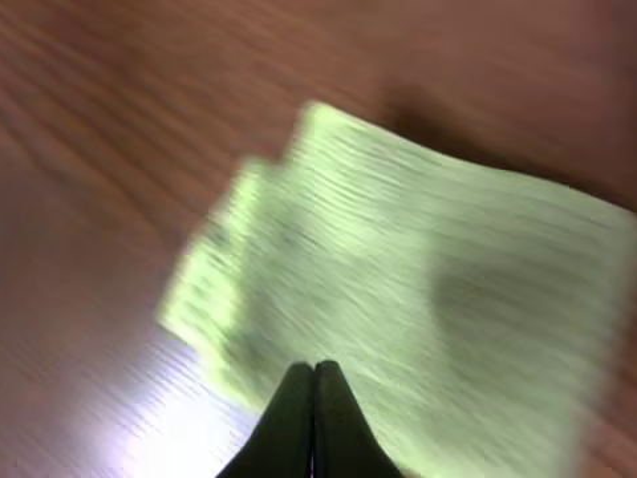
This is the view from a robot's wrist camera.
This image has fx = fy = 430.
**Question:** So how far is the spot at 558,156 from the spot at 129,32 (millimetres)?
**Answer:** 229 mm.

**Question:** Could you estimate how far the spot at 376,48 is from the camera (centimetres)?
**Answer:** 21.3 cm.

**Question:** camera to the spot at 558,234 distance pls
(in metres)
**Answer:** 0.162 m.

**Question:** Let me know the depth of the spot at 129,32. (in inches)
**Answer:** 9.2 in.

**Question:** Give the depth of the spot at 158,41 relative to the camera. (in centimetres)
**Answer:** 23.0 cm.

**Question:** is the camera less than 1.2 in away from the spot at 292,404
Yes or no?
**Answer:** No.

